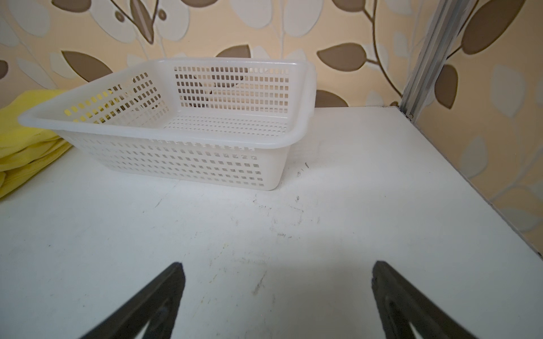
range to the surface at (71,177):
12 inches
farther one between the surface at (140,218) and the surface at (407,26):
the surface at (407,26)
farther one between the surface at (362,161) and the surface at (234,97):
the surface at (234,97)
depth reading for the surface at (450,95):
15 inches
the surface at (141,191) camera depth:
11 inches
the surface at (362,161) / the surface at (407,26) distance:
12 inches
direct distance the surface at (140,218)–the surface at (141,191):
2 inches
